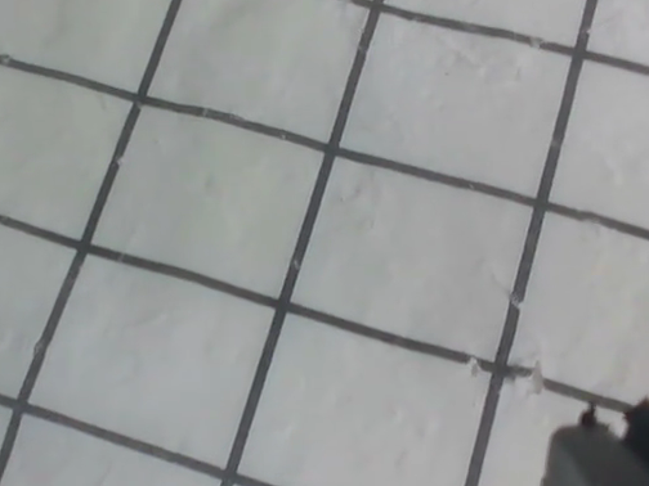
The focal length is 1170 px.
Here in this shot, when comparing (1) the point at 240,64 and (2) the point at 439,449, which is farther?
(1) the point at 240,64

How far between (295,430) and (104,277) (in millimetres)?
55

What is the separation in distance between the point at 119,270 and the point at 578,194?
10.5 cm

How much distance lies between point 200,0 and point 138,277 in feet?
0.24

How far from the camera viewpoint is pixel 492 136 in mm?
279

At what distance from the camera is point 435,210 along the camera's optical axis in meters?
0.27

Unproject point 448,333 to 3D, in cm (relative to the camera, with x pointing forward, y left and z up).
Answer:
(26.1, -2.7, -2.0)

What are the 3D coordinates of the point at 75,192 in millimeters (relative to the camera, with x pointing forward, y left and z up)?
(270, 58, 12)

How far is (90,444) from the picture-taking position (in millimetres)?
249

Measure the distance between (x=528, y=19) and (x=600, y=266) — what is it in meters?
0.06

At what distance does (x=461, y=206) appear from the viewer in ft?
0.89

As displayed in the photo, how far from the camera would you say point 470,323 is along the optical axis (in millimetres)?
262

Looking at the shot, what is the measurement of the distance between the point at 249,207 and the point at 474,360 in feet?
0.20

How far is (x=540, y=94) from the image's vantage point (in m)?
0.28

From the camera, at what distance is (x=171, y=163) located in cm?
27.3

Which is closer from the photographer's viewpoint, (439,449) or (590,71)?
(439,449)

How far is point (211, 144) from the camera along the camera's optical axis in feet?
0.90

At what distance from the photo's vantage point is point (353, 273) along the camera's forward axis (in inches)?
10.45

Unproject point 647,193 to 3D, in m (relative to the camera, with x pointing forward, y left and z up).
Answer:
(0.275, -0.071, 0.011)

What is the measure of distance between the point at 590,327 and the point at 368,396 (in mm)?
50
